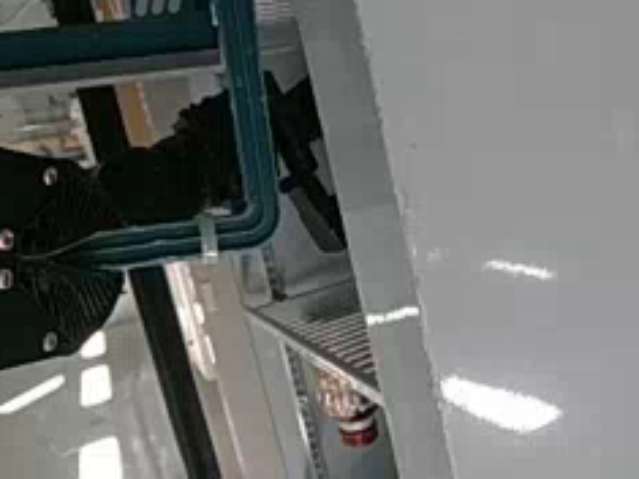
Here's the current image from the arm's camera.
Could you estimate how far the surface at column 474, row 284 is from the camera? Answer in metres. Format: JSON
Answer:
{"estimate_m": 0.19}
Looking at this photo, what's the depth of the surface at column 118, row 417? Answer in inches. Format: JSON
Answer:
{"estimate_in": 30}
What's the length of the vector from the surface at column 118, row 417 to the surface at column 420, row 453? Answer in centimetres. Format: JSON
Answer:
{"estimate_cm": 65}
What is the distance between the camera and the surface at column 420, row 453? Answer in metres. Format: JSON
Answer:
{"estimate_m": 0.21}
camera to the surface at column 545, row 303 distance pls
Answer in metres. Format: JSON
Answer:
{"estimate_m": 0.20}
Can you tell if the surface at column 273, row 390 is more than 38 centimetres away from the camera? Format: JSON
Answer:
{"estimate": true}
